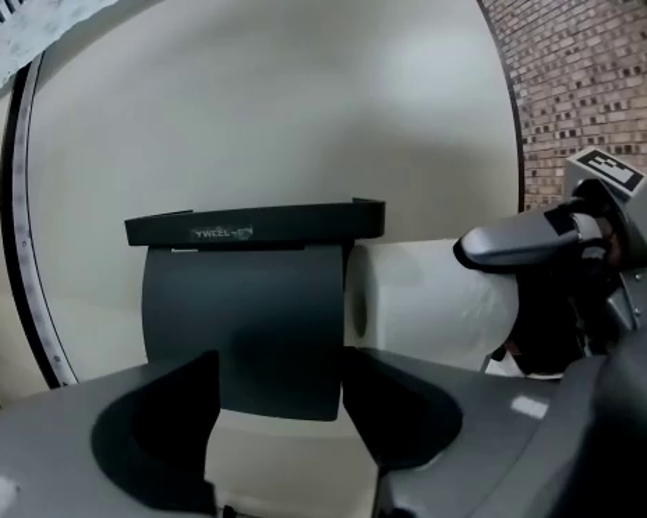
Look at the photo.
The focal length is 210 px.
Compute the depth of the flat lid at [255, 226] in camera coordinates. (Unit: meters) That's 0.107 m.
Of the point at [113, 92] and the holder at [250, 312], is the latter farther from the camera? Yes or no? no
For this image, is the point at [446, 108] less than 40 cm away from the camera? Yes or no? yes
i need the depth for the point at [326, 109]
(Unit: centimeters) It's 18.8 cm away.
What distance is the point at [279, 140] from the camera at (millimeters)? It's about 192 mm away.
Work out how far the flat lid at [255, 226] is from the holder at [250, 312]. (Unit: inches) approx 1.8 in
